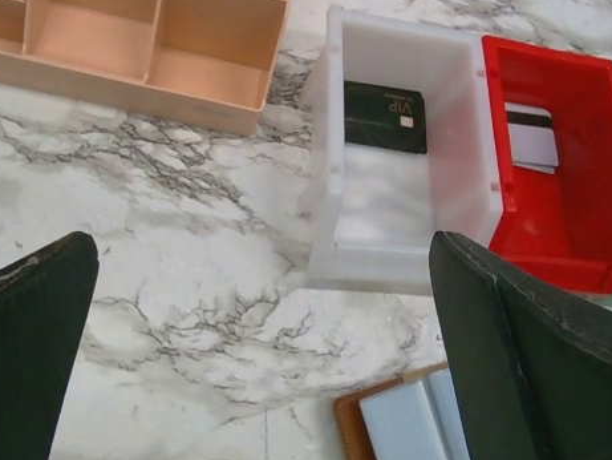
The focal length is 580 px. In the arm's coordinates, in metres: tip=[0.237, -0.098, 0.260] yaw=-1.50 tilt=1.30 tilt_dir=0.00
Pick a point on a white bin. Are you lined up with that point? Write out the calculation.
White bin: pixel (384, 196)
Where the gripper would land if lowered straight down: (185, 356)
Gap right in the image ≈ 0.143 m
Gap up in the image ≈ 0.121 m
Image right, in the arm's axes = (cos(yaw), sin(yaw)) = (cos(-1.50), sin(-1.50)) = (0.071, -0.997)
Image up, in the arm's axes = (-sin(yaw), cos(yaw)) = (0.997, 0.071)
Move = gap right · image right + gap up · image up = 0.143 · (0.071, -0.997) + 0.121 · (0.997, 0.071) = (0.131, -0.134) m
Target = tip + move = (0.237, -0.098) + (0.131, -0.134) = (0.368, -0.232) m
Distance to move = √(0.131² + (-0.134)²) = 0.187 m
Lined up (within 0.02 m)? 0.187 ≥ 0.02, so no
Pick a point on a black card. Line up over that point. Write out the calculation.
Black card: pixel (384, 112)
Where the gripper would land if lowered straight down: (185, 356)
Gap right in the image ≈ 0.146 m
Gap up in the image ≈ 0.192 m
Image right, in the arm's axes = (cos(yaw), sin(yaw)) = (cos(-1.50), sin(-1.50)) = (0.071, -0.997)
Image up, in the arm's axes = (-sin(yaw), cos(yaw)) = (0.997, 0.071)
Move = gap right · image right + gap up · image up = 0.146 · (0.071, -0.997) + 0.192 · (0.997, 0.071) = (0.202, -0.132) m
Target = tip + move = (0.237, -0.098) + (0.202, -0.132) = (0.439, -0.230) m
Distance to move = √(0.202² + (-0.132)²) = 0.241 m
Lined up to begin with (within 0.02 m)? 0.241 ≥ 0.02, so no
